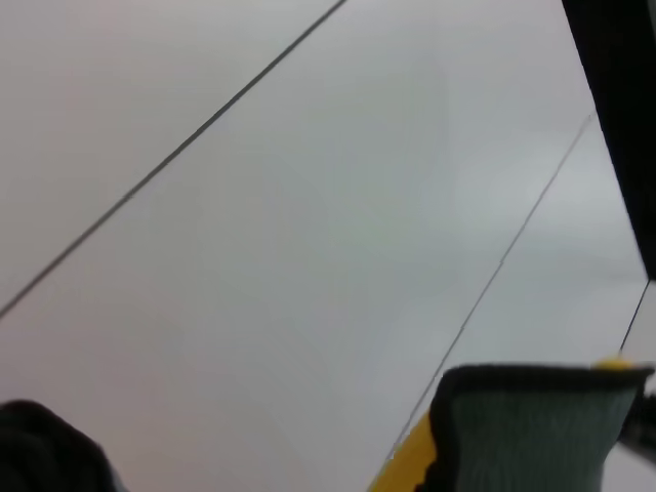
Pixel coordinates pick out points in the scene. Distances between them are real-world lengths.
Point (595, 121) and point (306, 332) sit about 0.64 metres from each other.
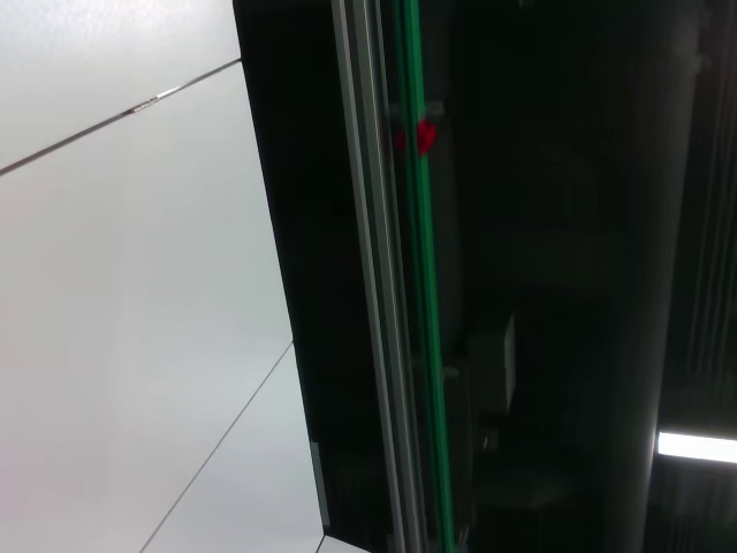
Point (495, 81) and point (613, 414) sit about 1.31 metres from each other.
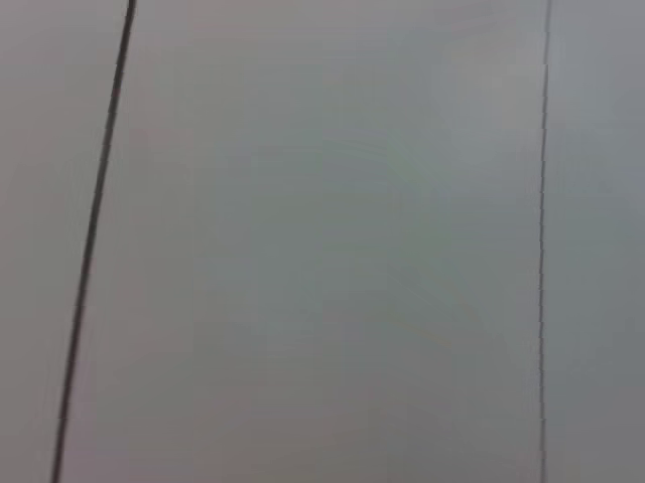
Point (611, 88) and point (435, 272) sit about 0.32 metres from each other.
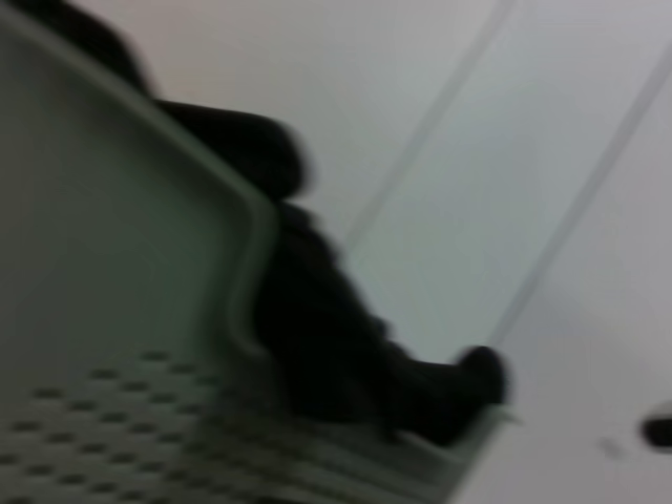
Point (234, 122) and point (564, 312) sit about 0.75 metres from each other.
